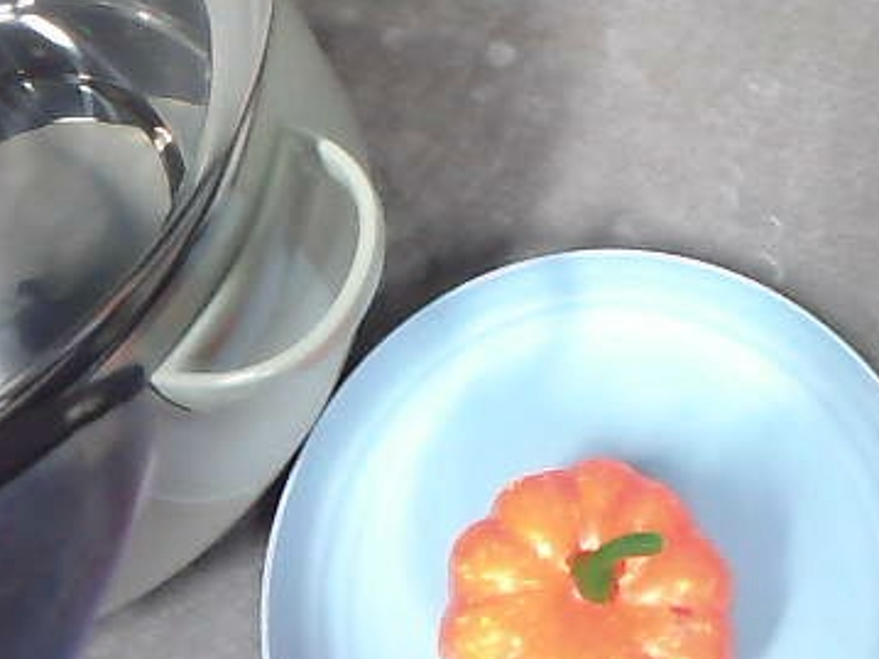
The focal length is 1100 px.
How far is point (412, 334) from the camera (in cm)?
35.4
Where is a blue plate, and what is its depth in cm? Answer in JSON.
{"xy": [819, 456], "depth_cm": 34.4}
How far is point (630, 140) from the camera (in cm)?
40.5
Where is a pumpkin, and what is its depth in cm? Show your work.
Pixel: (586, 608)
Endpoints: (451, 563), (734, 633)
Size in pixels = √((734 − 451)² + (633 − 563)²) = 292 px
Physical size ≈ 7.5 cm
Distance from the camera = focal length × physical size / size in pixels = 1100 × 7.5 / 292 = 28.3 cm
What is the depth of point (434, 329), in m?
0.357
